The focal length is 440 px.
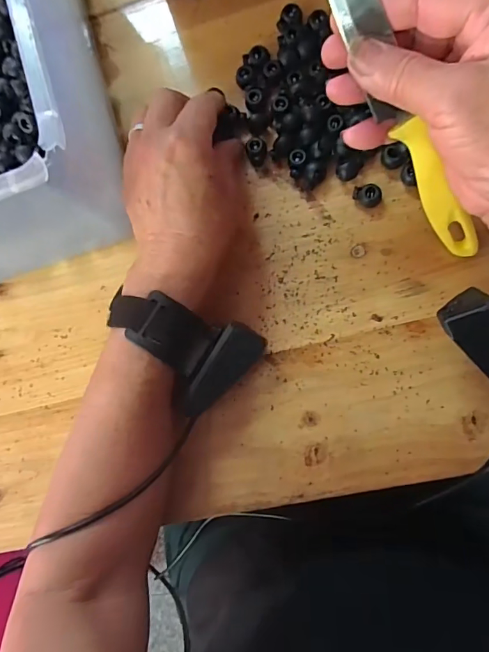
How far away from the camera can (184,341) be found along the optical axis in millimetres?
276

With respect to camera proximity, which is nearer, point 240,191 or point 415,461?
point 415,461

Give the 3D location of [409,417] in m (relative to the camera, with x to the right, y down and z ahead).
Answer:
(0.113, 0.062, 0.288)

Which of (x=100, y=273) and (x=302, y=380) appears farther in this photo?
(x=100, y=273)

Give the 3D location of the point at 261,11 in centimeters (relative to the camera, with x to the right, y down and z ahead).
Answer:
(1.4, -22.9, 33.3)

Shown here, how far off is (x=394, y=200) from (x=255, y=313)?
0.126 m

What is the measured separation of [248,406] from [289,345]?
0.053 meters

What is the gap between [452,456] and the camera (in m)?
0.279

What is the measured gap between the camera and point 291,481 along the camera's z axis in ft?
0.985

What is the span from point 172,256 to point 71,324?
0.420 feet

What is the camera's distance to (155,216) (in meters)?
0.273

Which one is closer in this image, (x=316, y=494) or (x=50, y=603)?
(x=50, y=603)

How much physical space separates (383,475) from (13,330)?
0.987 feet

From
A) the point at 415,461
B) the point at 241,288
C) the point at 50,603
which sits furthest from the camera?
the point at 241,288

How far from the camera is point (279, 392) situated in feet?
1.016

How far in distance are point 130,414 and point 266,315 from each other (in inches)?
4.53

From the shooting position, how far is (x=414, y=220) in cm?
30.0

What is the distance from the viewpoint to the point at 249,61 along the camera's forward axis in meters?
0.329

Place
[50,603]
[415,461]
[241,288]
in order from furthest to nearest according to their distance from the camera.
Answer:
[241,288], [415,461], [50,603]

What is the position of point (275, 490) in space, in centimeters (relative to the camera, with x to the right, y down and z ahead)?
(2.2, 11.6, 30.2)

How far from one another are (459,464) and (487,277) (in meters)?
0.125

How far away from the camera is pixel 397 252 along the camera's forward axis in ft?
0.987

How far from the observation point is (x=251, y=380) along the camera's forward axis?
31.5 centimetres
